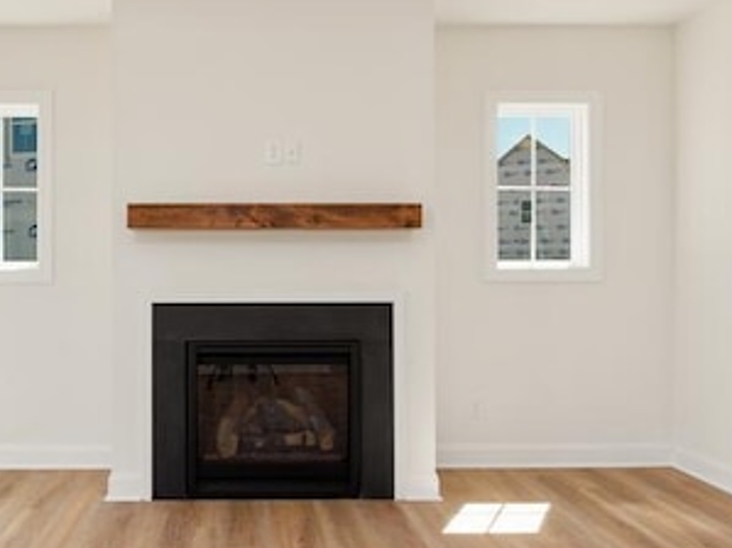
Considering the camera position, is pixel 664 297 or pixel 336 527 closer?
pixel 336 527

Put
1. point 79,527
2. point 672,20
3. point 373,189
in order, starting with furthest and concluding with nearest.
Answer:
point 672,20 → point 373,189 → point 79,527

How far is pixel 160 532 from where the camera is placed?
348 cm

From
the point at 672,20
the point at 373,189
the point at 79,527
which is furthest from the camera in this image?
the point at 672,20

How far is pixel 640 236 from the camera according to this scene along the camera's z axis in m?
5.07

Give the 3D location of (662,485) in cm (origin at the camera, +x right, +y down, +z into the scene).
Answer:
(148, 108, 456)

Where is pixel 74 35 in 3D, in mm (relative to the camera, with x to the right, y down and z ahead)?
(-1643, -1345, 4626)

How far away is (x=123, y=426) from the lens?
3976 millimetres

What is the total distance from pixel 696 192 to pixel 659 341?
86cm

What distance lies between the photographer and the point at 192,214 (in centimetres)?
389

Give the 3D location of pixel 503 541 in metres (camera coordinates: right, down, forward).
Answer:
(0.54, 1.09, 3.55)

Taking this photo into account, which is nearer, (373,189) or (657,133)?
(373,189)

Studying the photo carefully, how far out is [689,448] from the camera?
489 cm

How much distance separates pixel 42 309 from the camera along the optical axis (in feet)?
15.1

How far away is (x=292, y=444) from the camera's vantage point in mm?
4165

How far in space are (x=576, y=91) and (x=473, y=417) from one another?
193 cm

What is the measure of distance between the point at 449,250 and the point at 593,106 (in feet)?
3.78

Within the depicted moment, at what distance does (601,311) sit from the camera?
5.02m

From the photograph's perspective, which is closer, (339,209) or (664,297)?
(339,209)

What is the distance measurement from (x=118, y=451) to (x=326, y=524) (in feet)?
3.54

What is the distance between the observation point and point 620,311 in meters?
5.04

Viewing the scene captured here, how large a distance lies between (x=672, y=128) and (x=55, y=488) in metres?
3.92

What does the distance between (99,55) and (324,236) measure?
174cm
